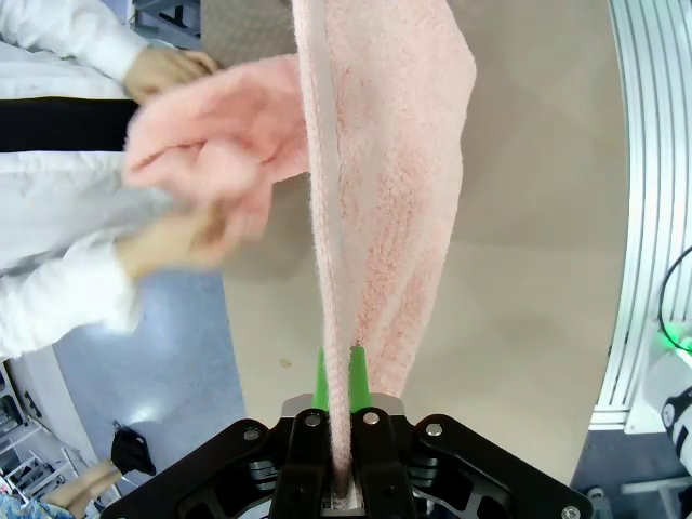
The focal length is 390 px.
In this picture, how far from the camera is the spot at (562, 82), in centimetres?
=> 39cm or so.
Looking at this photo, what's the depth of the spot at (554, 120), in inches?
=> It's 16in away.
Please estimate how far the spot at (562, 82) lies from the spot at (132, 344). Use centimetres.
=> They're about 243cm apart.
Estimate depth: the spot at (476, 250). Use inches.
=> 19in, roughly.
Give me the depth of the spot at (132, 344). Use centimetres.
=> 211cm from the camera.
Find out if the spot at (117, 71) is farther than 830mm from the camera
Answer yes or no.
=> no
